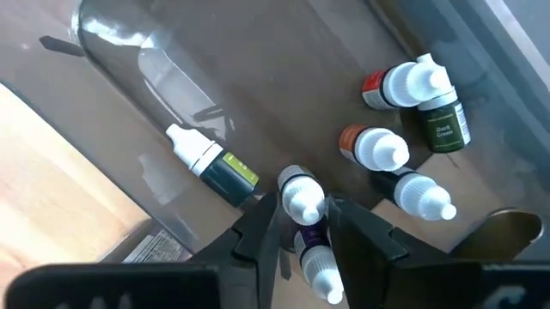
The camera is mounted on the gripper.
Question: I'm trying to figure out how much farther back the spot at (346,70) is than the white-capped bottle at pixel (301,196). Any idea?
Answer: 0.040 m.

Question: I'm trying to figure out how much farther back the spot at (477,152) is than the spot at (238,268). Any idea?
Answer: 0.108 m.

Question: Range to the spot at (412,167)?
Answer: 0.154 m.

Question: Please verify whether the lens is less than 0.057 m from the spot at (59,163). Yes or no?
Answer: No.

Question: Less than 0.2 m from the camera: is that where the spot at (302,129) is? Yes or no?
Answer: Yes.

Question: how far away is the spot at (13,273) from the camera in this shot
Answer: 0.146 m.

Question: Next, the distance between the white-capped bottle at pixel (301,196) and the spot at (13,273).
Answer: 0.163 m.

